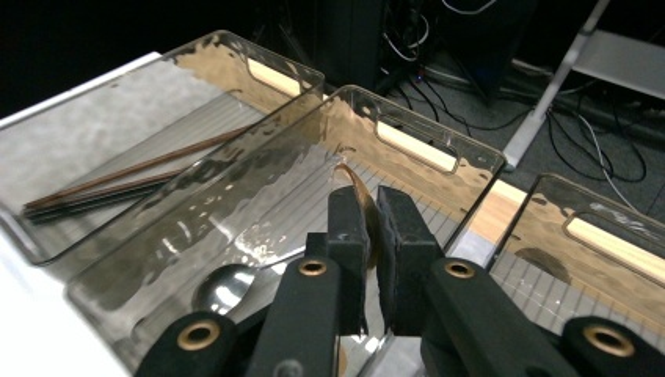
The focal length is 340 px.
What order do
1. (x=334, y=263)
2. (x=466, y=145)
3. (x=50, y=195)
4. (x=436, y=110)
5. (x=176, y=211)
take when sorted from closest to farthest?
(x=334, y=263) < (x=176, y=211) < (x=466, y=145) < (x=50, y=195) < (x=436, y=110)

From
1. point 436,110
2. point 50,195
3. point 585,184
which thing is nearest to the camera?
point 50,195

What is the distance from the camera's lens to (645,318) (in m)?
0.25

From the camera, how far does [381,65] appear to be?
4.746ft

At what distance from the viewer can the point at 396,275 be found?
0.249ft

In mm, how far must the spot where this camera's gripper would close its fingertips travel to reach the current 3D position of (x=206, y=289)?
186

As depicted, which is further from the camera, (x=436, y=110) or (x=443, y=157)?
(x=436, y=110)

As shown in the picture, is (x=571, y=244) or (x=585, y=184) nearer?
(x=571, y=244)

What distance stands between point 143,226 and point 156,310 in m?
0.07

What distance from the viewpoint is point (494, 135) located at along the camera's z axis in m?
1.39

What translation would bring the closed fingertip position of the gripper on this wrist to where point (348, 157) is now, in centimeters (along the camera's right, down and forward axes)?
(0.9, -3.8, 24.6)

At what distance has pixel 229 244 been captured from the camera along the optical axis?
29.1cm

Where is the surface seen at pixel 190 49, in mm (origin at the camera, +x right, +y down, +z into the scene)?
(-150, -147, 359)

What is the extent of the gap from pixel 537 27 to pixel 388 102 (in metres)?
1.70

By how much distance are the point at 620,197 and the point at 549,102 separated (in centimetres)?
43.6

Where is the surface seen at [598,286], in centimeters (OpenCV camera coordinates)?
(20.7, 7.6, 26.3)

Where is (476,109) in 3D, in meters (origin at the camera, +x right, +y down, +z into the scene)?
(0.638, -0.350, 1.509)

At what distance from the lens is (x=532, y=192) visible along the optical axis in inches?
9.95

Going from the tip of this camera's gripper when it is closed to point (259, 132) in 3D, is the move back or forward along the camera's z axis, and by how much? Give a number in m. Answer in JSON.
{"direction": "forward", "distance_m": 0.167}

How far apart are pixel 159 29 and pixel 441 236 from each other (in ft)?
3.32

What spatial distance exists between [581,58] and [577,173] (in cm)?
41.1

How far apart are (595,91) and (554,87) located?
0.38 metres

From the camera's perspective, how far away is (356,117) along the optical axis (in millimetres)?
330

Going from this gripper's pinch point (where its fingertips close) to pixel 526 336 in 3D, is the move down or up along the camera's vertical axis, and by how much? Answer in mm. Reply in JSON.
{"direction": "down", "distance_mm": 16}

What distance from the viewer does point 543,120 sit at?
1.42 m

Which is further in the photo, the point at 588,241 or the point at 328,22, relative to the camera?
the point at 328,22

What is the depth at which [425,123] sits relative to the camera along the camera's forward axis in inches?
11.10
